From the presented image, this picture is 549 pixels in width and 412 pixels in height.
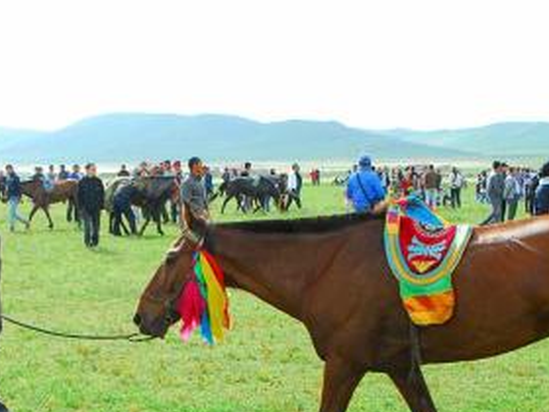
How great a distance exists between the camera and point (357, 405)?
7632 mm

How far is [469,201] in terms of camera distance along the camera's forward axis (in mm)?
47931

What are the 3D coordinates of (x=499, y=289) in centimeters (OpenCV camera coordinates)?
(131, 49, 548)

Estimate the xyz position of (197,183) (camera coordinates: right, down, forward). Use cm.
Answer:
(-146, -42, 1758)

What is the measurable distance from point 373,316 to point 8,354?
5.41 m

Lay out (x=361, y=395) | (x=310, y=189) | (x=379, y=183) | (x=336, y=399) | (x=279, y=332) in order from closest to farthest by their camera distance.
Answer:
1. (x=336, y=399)
2. (x=361, y=395)
3. (x=279, y=332)
4. (x=379, y=183)
5. (x=310, y=189)

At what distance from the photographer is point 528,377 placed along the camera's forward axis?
8.72 metres

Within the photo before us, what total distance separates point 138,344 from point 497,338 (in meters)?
5.50

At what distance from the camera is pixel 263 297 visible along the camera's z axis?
5.95 metres

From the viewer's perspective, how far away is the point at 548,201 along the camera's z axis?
591 inches

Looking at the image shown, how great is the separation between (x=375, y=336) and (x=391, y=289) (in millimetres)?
295

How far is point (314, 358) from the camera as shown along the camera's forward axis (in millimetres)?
9583

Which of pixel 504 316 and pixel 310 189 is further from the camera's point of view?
pixel 310 189

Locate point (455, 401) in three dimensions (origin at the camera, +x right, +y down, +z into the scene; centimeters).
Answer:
(153, 164, 782)

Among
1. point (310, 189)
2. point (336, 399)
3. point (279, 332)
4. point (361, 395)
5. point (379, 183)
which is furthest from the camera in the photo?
point (310, 189)

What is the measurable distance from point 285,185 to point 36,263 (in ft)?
64.6

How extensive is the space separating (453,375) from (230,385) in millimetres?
2103

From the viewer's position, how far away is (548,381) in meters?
8.55

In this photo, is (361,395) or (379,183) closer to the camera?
(361,395)

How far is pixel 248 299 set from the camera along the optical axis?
44.3 ft

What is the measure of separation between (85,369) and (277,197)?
23243 mm

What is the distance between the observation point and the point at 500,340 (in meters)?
5.57
